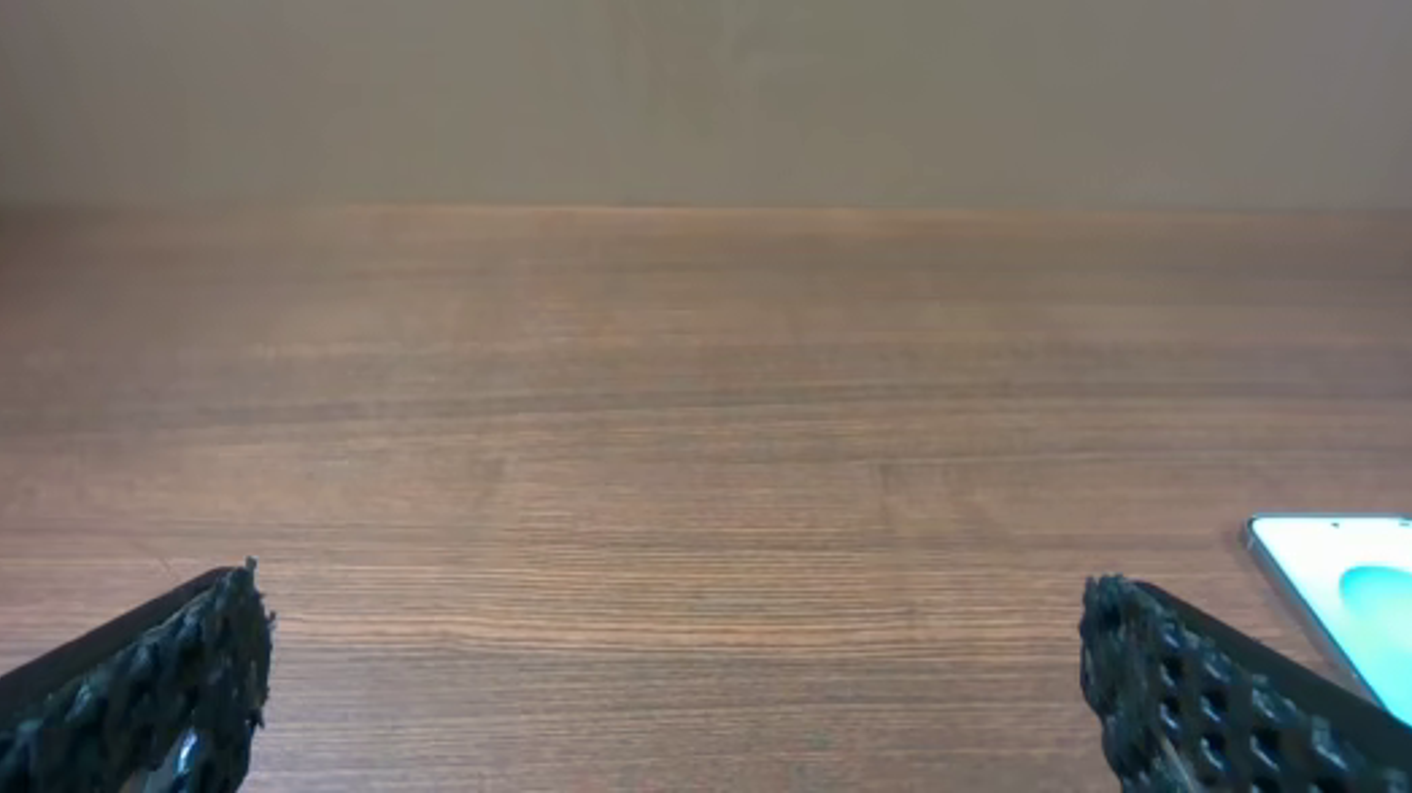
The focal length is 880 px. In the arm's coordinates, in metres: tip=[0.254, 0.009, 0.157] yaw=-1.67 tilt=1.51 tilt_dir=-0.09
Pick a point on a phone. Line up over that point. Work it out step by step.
Phone: pixel (1407, 619)
Spot straight below the gripper: below the picture
Error right in the picture ≈ 0.249 m
Error up in the picture ≈ 0.144 m
Picture right, in the arm's axes = (cos(yaw), sin(yaw)) = (cos(-1.67), sin(-1.67)) = (-0.099, -0.995)
Picture up, in the arm's axes = (-sin(yaw), cos(yaw)) = (0.995, -0.099)
Move = error right · picture right + error up · picture up = 0.249 · (-0.099, -0.995) + 0.144 · (0.995, -0.099) = (0.119, -0.262) m
Target = tip + move = (0.254, 0.009) + (0.119, -0.262) = (0.373, -0.253) m
Distance to move = √(0.119² + (-0.262)²) = 0.288 m
Lined up before moving (within 0.02 m)? 0.288 ≥ 0.02, so no
